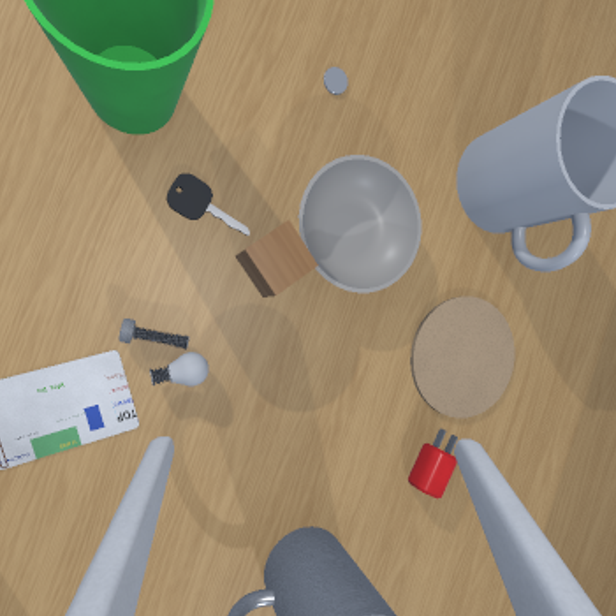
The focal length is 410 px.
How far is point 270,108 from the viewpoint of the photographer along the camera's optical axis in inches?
11.65

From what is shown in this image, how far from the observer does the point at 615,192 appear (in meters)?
0.307

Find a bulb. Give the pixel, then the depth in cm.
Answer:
(183,370), 25.2 cm

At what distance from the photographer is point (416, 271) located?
1.109 ft

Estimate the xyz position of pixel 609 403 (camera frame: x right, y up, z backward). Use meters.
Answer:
(0.291, -0.095, -0.415)

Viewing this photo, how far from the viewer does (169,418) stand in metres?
0.269

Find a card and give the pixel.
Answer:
(55, 409)

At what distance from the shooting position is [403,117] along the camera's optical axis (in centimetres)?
33.4

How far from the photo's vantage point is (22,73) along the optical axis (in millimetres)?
241

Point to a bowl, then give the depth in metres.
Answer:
[359,222], 0.316 metres

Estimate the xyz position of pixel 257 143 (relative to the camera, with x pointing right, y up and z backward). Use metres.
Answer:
(-0.037, 0.114, -0.293)

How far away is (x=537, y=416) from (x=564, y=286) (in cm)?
12.1

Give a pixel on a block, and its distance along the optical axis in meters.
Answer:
(277, 261), 0.261 meters

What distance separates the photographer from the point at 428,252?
13.47 inches

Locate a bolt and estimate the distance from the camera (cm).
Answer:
[150, 335], 25.5 cm

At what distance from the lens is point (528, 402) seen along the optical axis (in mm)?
380

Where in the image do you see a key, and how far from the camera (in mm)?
[198, 201], 274 mm
